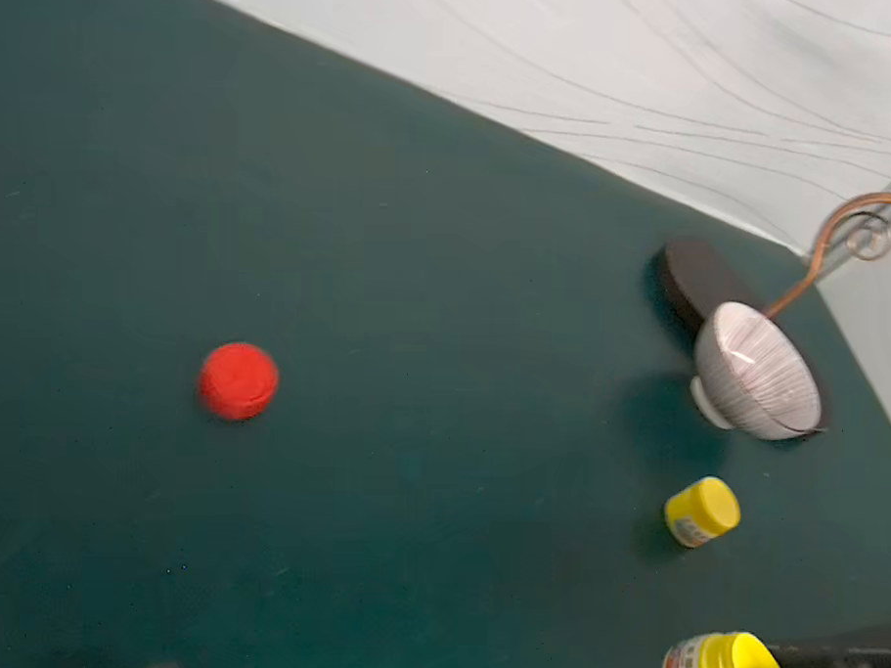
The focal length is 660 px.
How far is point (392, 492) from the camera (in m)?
0.336
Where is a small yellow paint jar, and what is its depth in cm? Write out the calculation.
Location: (699, 512)
Edges: (671, 530), (732, 494)
Apparent size = √((732 - 671)² + (530 - 494)²) = 71 px
Actual size ≈ 4.5 cm
Depth = focal length × actual size / apparent size = 660 × 4.5 / 71 = 41.8 cm
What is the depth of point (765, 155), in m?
0.724
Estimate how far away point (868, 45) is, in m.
0.638
